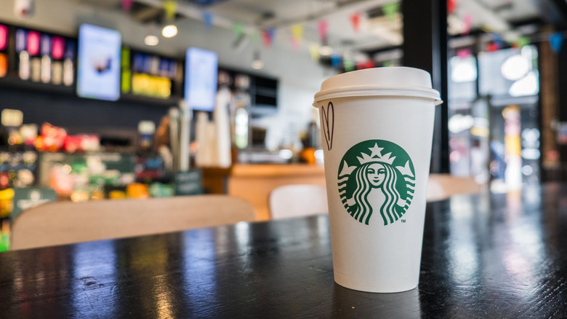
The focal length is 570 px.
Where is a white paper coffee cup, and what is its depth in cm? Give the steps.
Location: (376, 174)
Edges: (376, 290), (379, 69)
Apparent size = sqrt((379 - 376)^2 + (290 - 69)^2) = 221 px
True size ≈ 15.8 cm
Distance = focal length * true size / apparent size = 570 * 15.8 / 221 = 40.8 cm
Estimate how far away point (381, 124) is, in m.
0.407
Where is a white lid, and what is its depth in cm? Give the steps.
Location: (379, 84)
Edges: (321, 85), (430, 82)
Apparent size = sqrt((430 - 321)^2 + (85 - 82)^2) = 109 px
True size ≈ 7.8 cm
Distance = focal length * true size / apparent size = 570 * 7.8 / 109 = 40.8 cm
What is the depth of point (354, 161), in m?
0.411
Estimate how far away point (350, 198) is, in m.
0.412
